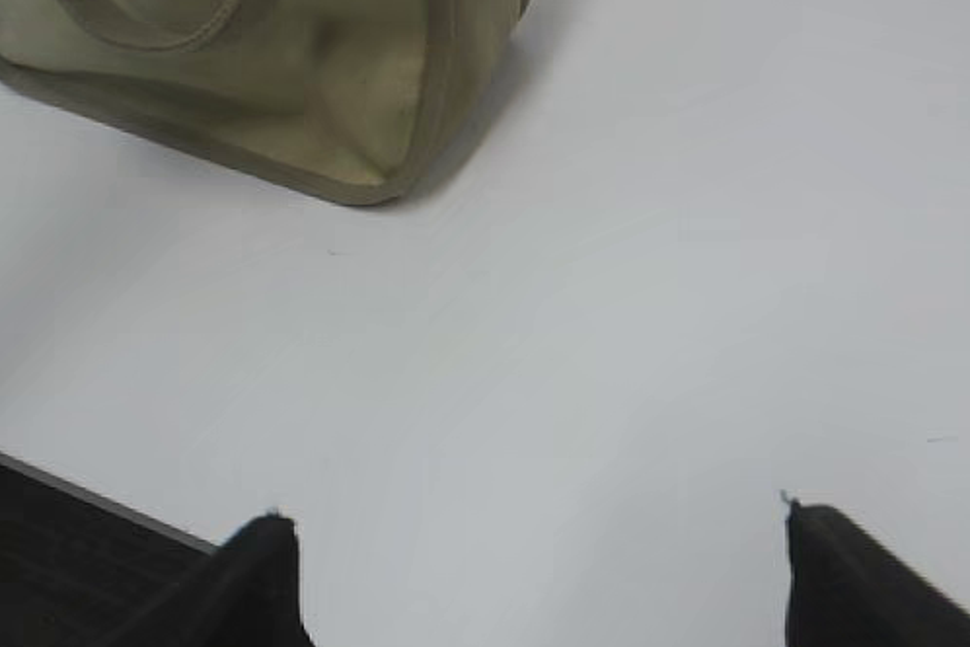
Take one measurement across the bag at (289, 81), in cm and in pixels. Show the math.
Real size ≈ 23.7 cm
Edges: (2, 81), (487, 81)
Size in the image = 487 - 2 = 485 px
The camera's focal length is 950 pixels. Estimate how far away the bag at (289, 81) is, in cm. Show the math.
Depth = focal length × real size / size in the image = 950 × 23.7 / 485 = 46.4 cm
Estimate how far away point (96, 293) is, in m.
0.413
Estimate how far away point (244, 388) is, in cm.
39.6
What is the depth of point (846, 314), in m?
0.426
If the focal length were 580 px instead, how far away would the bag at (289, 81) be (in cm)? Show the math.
Depth = focal length × real size / size in the image = 580 × 23.7 / 485 = 28.3 cm
